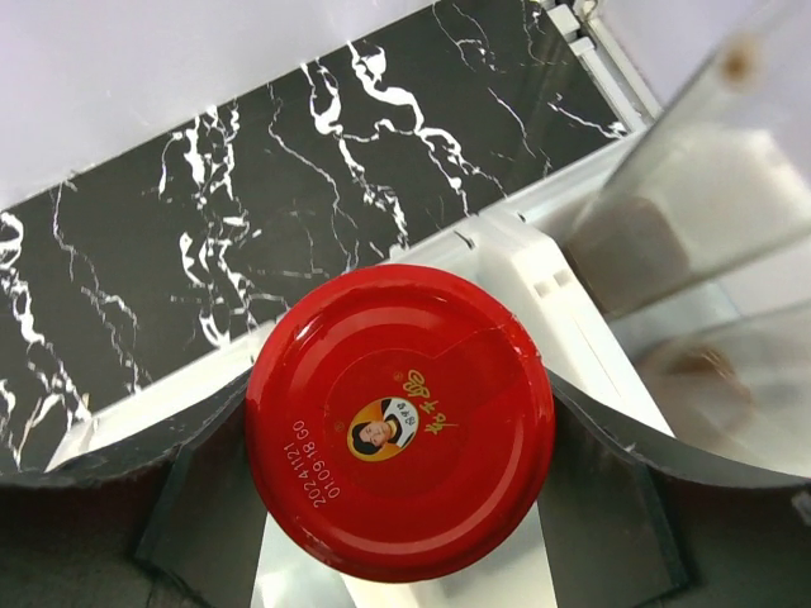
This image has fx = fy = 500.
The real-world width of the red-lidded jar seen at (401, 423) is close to 0.066 m.
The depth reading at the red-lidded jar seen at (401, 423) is 0.107 m.
